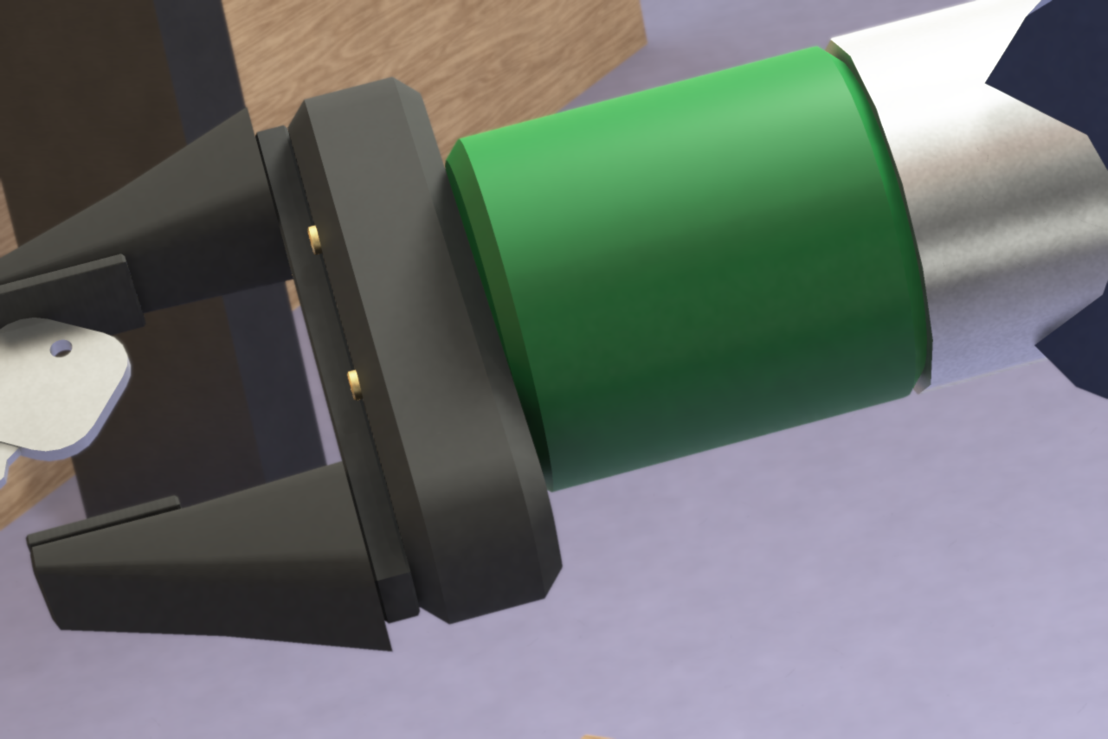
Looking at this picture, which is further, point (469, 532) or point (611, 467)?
point (611, 467)

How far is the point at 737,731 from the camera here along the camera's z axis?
8.962ft

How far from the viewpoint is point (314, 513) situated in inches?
19.94

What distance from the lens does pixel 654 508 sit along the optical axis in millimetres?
3284

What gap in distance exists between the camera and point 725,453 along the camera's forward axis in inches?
133.92

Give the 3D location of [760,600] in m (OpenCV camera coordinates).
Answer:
(0.196, 0.219, 2.998)

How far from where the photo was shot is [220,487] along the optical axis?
332.1cm

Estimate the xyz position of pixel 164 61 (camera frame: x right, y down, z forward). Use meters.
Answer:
(-0.387, -0.307, 3.139)

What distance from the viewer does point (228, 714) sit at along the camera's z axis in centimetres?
298.2

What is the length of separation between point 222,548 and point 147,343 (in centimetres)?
282.6

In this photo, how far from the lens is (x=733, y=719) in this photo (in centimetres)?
275.7

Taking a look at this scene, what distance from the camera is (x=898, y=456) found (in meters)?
3.29

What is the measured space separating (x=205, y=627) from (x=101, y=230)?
0.08 metres

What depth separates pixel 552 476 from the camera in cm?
53.1

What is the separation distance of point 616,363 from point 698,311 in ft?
0.05

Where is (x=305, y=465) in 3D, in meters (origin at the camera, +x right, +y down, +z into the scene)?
(-0.262, 0.102, 3.322)

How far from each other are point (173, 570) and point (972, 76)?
155 millimetres

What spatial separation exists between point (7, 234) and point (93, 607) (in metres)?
3.19
